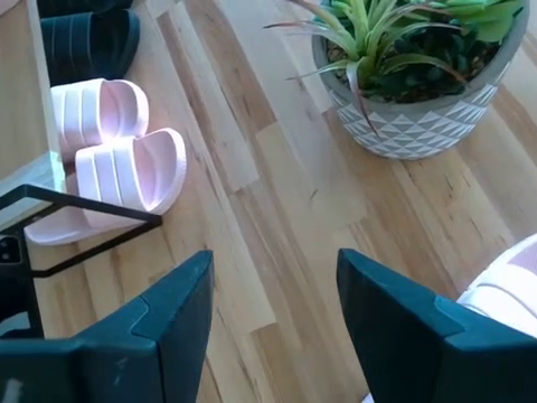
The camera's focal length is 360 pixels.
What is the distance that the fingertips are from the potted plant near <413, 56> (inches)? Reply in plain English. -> The potted plant near <413, 56> sits 6.4 inches from the gripper's fingertips.
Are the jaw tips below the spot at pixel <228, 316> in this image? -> No.
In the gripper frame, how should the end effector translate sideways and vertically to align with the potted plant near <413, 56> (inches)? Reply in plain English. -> The sideways and vertical offset from the gripper's axis to the potted plant near <413, 56> is 3.3 inches to the right and 2.4 inches up.
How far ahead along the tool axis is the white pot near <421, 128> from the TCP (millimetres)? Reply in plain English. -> Depth-wise, along the approach, the white pot near <421, 128> lies in front of the fingers by 163 millimetres.
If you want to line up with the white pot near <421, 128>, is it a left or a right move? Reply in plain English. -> Aligning the TCP with the white pot near <421, 128> requires a shift to the right.
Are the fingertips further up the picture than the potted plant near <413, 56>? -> No.
